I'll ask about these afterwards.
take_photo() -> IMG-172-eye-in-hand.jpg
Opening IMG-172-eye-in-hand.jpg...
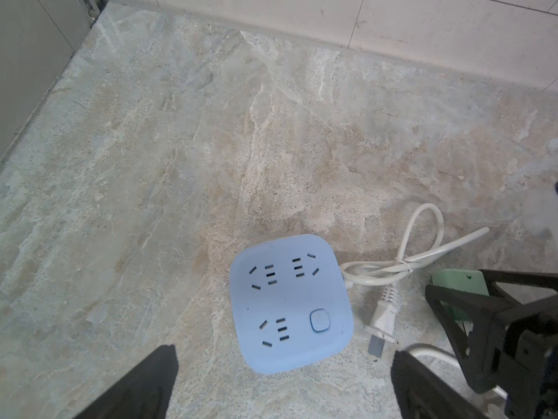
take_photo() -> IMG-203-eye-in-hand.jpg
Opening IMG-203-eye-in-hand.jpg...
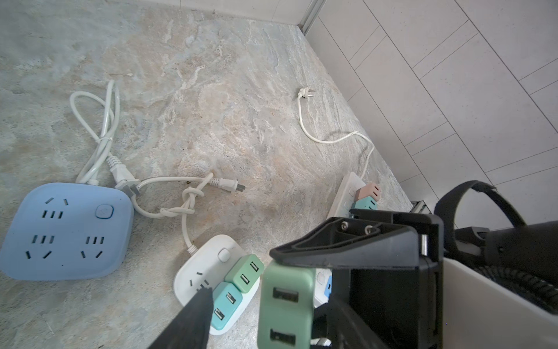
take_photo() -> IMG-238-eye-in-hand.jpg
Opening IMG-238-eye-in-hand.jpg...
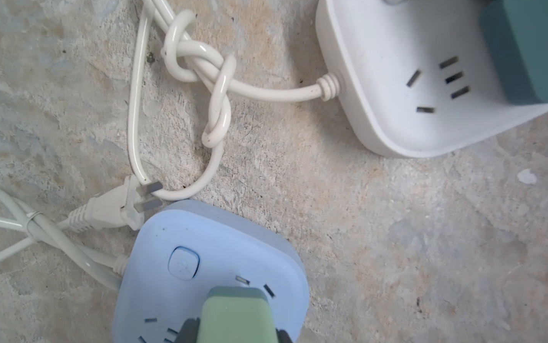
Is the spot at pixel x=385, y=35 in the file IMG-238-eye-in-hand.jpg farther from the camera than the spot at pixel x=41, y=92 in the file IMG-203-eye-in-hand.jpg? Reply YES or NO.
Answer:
NO
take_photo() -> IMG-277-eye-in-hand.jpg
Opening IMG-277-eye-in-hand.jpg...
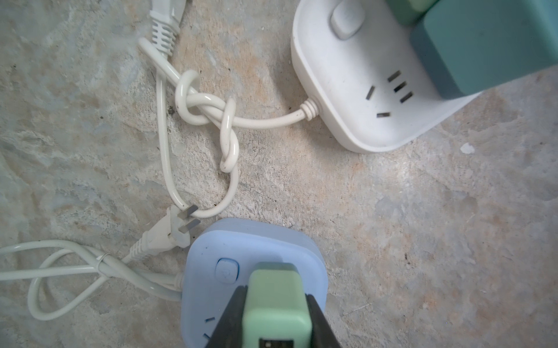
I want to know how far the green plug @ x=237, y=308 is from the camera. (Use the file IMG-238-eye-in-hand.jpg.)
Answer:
8.4cm
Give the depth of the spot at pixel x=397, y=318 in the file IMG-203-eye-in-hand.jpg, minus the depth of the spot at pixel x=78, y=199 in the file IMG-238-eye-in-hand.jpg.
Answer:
-3.2cm
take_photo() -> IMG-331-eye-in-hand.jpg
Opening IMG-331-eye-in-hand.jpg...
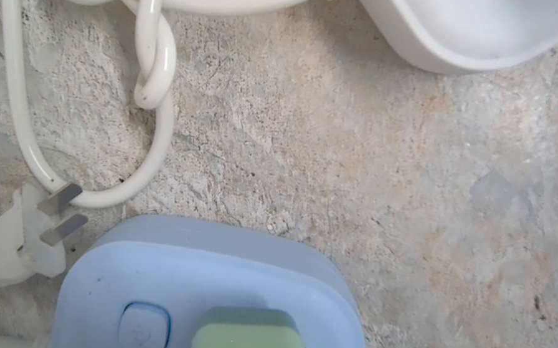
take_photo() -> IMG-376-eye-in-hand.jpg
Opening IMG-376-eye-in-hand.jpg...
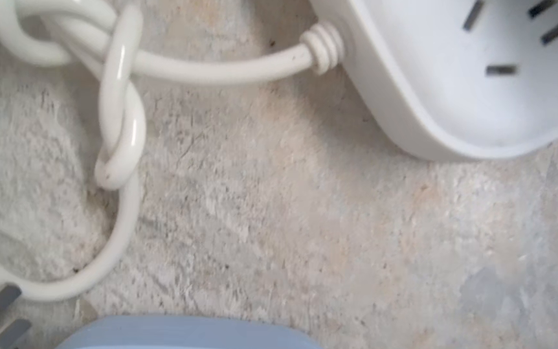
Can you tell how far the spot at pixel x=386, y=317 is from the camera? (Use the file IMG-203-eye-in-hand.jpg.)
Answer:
12.7cm
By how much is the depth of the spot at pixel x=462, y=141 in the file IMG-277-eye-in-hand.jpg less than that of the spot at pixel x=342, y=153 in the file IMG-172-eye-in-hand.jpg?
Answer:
15.6cm
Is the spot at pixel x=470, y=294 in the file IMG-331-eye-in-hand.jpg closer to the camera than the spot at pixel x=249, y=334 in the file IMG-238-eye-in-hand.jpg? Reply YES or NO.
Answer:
NO
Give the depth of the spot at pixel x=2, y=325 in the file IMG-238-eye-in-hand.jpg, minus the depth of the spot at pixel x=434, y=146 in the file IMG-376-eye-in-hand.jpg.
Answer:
4.2cm
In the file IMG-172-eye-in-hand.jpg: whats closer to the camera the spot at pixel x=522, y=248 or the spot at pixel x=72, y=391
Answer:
The spot at pixel x=72, y=391
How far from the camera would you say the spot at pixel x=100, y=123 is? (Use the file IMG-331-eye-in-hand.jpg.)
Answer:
14.5cm
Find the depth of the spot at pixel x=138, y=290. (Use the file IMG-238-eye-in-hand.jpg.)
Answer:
12.9cm
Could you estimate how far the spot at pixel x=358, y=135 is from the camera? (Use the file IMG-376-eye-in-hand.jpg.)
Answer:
13.9cm
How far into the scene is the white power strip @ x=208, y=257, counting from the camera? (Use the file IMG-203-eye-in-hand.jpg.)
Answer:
26.8cm
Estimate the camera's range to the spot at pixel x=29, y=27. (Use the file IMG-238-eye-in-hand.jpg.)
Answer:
14.4cm
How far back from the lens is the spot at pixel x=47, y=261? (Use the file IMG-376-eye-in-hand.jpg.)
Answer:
12.9cm
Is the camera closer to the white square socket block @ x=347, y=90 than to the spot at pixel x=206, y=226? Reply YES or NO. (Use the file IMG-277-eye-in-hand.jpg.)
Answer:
YES
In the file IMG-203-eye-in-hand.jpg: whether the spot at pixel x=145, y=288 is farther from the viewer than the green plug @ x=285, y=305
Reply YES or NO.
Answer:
YES
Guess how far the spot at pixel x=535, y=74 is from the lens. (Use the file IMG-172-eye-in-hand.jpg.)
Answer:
37.3cm
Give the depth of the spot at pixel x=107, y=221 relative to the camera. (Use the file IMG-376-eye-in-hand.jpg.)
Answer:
13.1cm
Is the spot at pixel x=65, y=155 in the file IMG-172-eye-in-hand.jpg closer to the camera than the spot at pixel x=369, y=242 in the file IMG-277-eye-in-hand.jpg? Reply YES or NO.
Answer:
NO
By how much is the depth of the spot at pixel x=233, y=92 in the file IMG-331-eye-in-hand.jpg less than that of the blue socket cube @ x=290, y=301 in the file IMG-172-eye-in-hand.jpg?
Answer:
4.9cm
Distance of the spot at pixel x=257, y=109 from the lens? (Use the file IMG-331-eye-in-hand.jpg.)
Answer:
14.5cm
